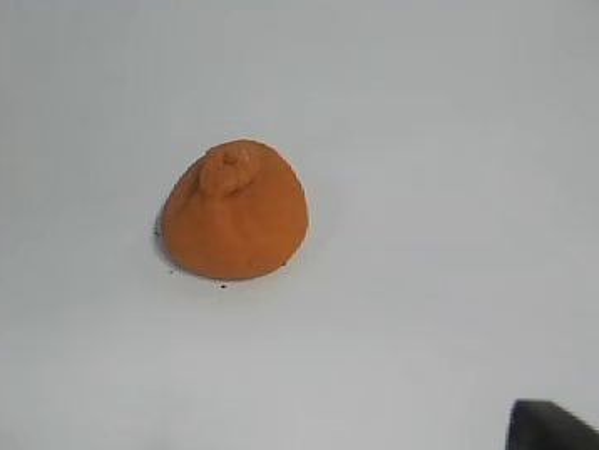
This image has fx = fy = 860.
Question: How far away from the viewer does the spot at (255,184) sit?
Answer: 0.467 m

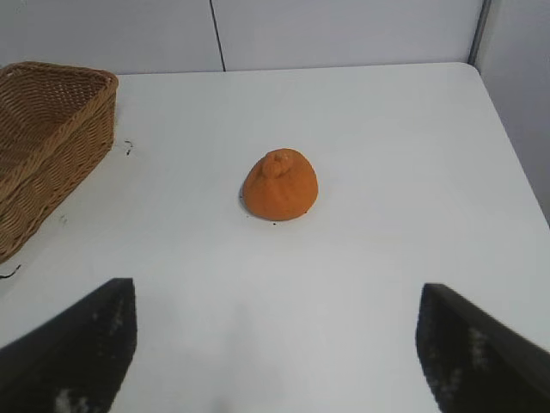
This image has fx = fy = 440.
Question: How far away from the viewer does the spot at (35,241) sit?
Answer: 0.479 m

